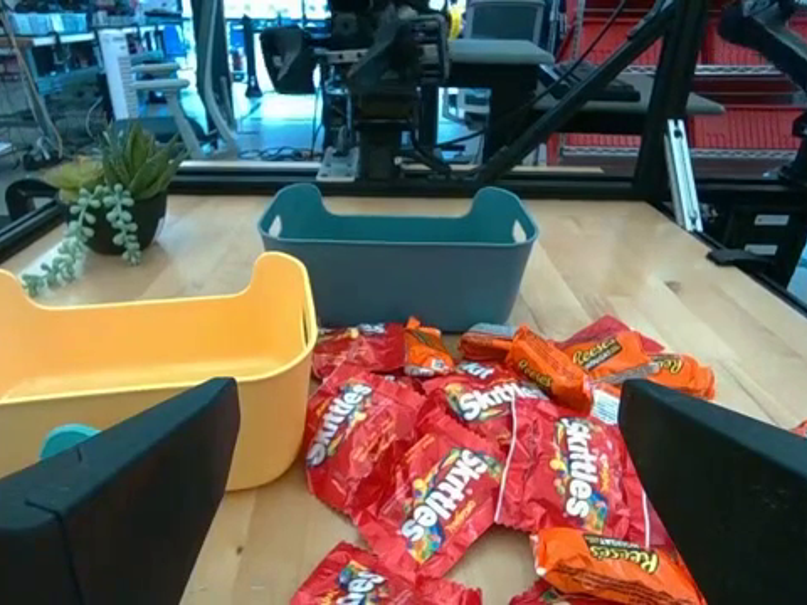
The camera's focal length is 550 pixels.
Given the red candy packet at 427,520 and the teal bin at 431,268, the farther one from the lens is the teal bin.
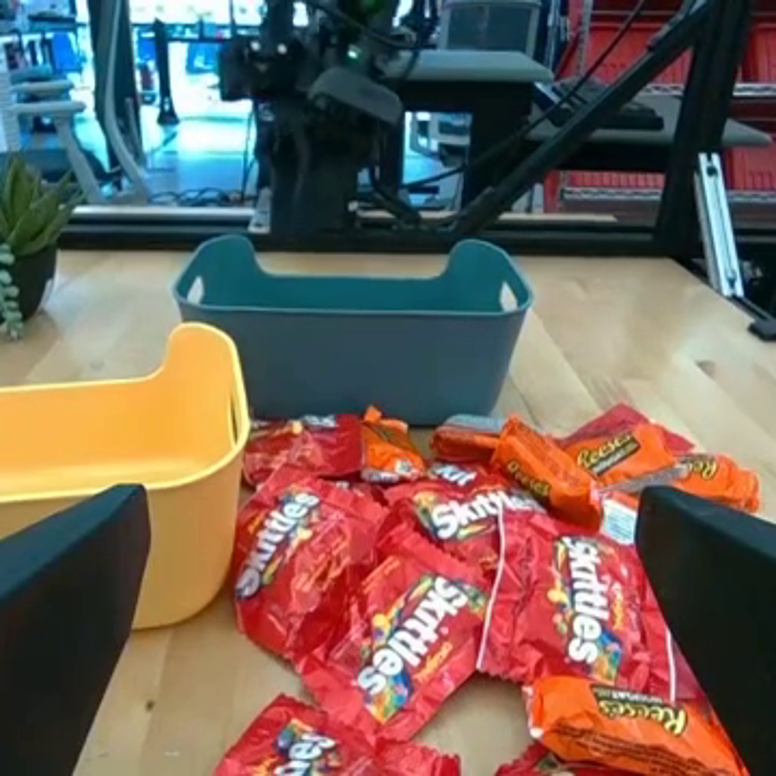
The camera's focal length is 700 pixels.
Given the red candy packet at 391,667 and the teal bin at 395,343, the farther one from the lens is the teal bin.
